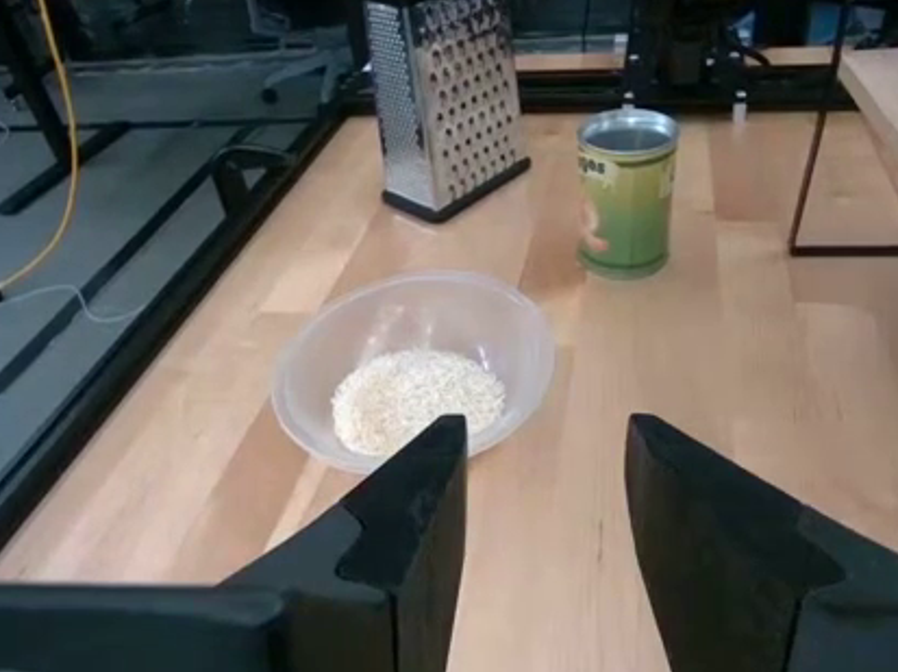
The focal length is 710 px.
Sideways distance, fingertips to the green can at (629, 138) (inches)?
Maybe 3.6 inches right.
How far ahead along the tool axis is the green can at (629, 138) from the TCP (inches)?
The green can at (629, 138) is 15.7 inches ahead.
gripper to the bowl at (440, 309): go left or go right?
Looks like left.
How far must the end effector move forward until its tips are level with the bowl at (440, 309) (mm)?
The bowl at (440, 309): 331 millimeters.
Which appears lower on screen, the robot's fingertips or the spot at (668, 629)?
In the picture, the spot at (668, 629) appears lower than the robot's fingertips.
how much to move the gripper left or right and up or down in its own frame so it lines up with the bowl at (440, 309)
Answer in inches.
It's 1.4 inches left and 3.7 inches down in the gripper's frame.
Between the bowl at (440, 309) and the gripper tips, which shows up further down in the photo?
The gripper tips are further down in the photo.
